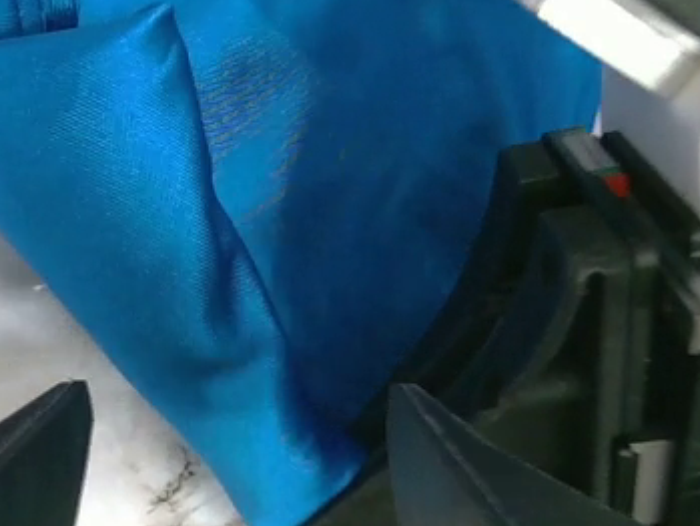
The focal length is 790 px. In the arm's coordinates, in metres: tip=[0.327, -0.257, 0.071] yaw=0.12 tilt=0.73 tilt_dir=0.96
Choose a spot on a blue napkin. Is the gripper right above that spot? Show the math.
Blue napkin: pixel (231, 117)
Where the gripper would land: (169, 346)
Offset right in the image ~ 0.030 m
Offset up in the image ~ 0.045 m
Image right, in the arm's axes = (cos(yaw), sin(yaw)) = (cos(0.12), sin(0.12)) = (0.993, 0.120)
Image up, in the arm's axes = (-sin(yaw), cos(yaw)) = (-0.120, 0.993)
Move = offset right * image right + offset up * image up = 0.030 * (0.993, 0.120) + 0.045 * (-0.120, 0.993) = (0.024, 0.048) m
New position = tip + move = (0.327, -0.257) + (0.024, 0.048) = (0.351, -0.209) m
Length of the move = sqrt(0.024**2 + 0.048**2) = 0.054 m
Lined up (within 0.02 m)? 0.054 >= 0.02, so no
